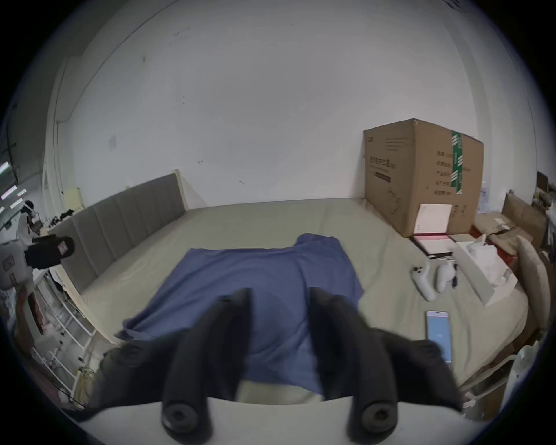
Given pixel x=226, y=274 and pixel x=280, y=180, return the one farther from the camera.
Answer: Pixel x=280, y=180, by depth.
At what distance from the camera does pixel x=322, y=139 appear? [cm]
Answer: 101.6 centimeters, roughly.
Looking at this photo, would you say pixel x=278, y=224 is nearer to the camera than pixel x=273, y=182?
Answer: Yep.
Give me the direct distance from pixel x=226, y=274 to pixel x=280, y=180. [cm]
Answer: About 84.7 centimeters.
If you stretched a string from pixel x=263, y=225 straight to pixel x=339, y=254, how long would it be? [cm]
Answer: roughly 43.0 centimeters
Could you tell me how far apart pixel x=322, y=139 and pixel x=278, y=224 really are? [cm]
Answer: Roughly 68.7 centimeters in a straight line.
